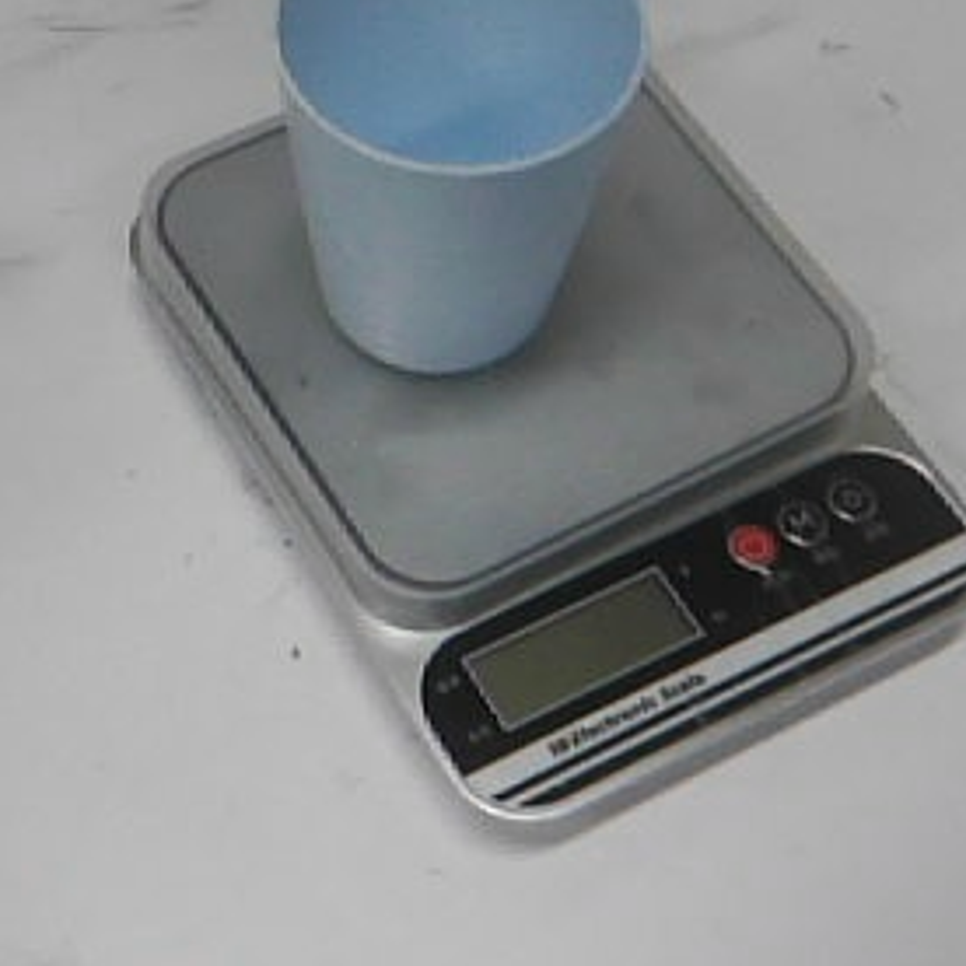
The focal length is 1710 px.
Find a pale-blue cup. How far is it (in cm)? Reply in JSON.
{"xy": [463, 96], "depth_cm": 39.8}
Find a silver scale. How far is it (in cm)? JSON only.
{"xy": [624, 544], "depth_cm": 41.3}
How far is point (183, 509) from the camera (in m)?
0.44
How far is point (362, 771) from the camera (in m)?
0.41
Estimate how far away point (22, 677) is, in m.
0.42
